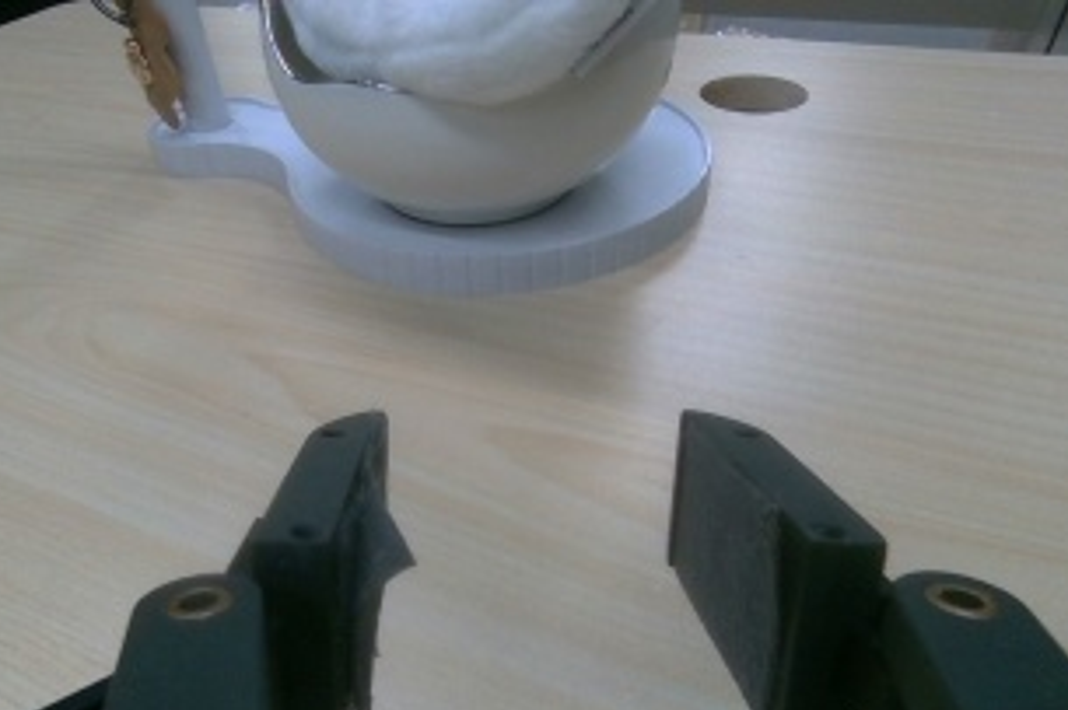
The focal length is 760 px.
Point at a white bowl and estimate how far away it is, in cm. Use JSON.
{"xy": [463, 166], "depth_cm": 22.5}
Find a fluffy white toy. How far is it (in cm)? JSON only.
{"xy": [460, 50], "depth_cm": 18.5}
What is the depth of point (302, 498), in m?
0.080
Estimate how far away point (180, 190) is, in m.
0.339
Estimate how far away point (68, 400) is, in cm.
23.7
